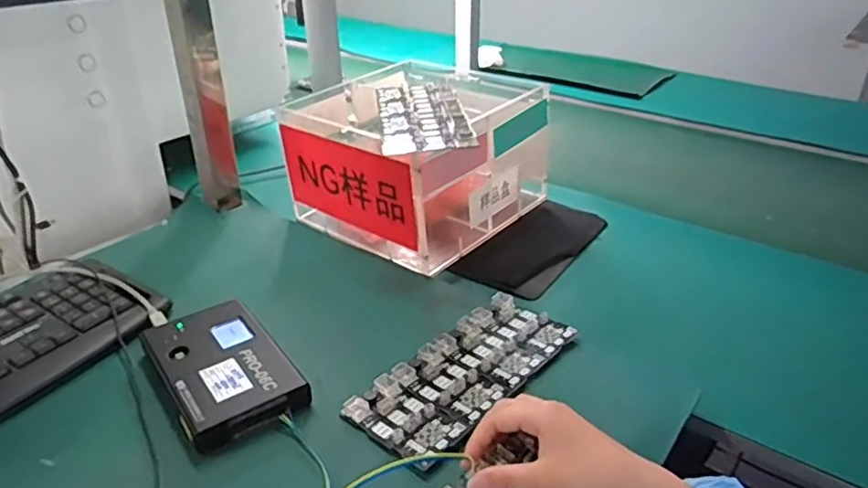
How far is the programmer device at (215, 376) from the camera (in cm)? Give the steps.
Edges: (201, 309), (256, 427)
True span ≈ 11.8 cm
Span in pixels = √((256 - 201)² + (427 - 309)²) = 130 px
Focal length ≈ 640 px
Depth = focal length × true span / span in pixels = 640 × 11.8 / 130 = 58.1 cm
